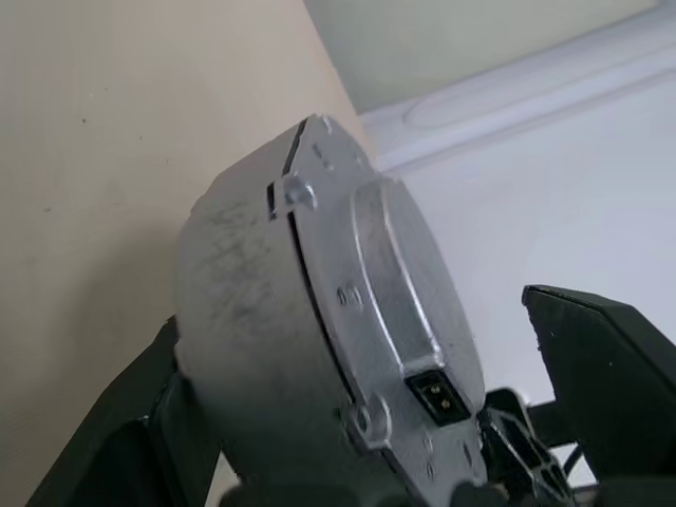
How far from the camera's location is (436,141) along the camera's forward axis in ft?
2.995

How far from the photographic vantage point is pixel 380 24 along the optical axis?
0.839 meters

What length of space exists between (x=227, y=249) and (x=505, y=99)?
38.32 inches

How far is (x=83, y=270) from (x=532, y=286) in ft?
0.384

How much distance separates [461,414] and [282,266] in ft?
0.133

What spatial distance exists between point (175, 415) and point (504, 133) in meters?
0.988

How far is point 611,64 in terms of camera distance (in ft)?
2.699

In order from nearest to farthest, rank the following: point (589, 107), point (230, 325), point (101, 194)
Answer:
point (230, 325)
point (101, 194)
point (589, 107)

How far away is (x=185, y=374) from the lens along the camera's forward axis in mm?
66

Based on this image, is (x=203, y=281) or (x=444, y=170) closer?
(x=203, y=281)

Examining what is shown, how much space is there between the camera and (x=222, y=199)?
73 millimetres

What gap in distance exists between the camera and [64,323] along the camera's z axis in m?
0.102

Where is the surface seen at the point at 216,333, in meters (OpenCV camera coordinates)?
(-0.019, 0.011, 0.064)

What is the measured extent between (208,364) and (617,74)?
102.7 centimetres

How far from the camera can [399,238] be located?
7.2cm

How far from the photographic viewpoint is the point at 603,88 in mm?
834

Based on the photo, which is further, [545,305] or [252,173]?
[545,305]

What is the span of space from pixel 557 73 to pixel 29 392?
1.025 m

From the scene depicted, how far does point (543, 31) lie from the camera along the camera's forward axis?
2.815 feet

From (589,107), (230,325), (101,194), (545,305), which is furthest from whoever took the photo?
(589,107)

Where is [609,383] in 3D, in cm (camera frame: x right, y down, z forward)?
(4.9, 2.2, 7.4)

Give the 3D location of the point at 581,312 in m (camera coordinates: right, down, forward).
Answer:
(0.048, 0.010, 0.081)

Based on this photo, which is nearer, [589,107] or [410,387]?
[410,387]
